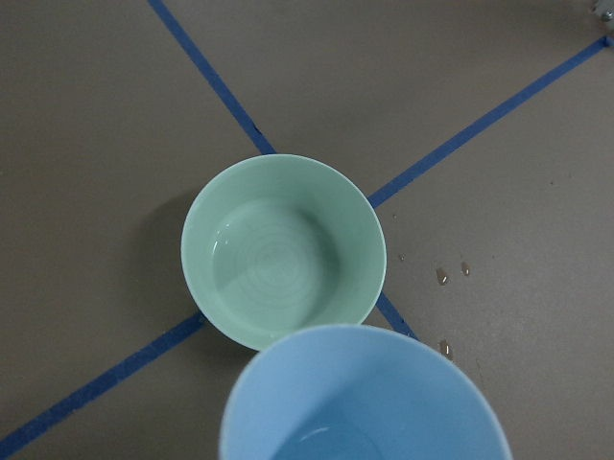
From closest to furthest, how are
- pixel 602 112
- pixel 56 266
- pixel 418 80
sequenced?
1. pixel 56 266
2. pixel 418 80
3. pixel 602 112

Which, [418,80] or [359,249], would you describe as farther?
[418,80]

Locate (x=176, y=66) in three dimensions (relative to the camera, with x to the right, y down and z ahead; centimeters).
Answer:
(-9.8, -12.2, 33.2)

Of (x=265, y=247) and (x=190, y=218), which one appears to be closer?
(x=190, y=218)

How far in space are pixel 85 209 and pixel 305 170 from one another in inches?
5.65

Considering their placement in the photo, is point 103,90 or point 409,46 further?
point 409,46

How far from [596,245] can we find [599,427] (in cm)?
13.6

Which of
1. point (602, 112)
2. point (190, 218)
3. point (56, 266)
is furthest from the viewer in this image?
point (602, 112)

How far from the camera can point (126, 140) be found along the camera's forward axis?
30.5 cm

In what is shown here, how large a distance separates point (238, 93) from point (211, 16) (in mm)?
74

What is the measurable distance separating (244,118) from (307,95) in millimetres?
55

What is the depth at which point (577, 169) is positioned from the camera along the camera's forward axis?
372 millimetres

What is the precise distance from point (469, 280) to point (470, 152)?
0.106 meters

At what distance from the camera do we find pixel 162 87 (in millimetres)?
324

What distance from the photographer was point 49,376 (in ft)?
0.822

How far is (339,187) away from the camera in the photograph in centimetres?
28.2

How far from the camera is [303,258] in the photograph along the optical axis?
296mm

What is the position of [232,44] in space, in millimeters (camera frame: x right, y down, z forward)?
(-59, -145, 348)

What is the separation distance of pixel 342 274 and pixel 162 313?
11.6cm

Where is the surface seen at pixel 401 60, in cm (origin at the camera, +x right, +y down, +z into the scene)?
(8.0, -14.2, 37.5)

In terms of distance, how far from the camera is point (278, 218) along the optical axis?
11.87 inches

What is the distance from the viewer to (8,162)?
0.285 metres

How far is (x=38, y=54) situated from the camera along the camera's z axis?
1.031ft
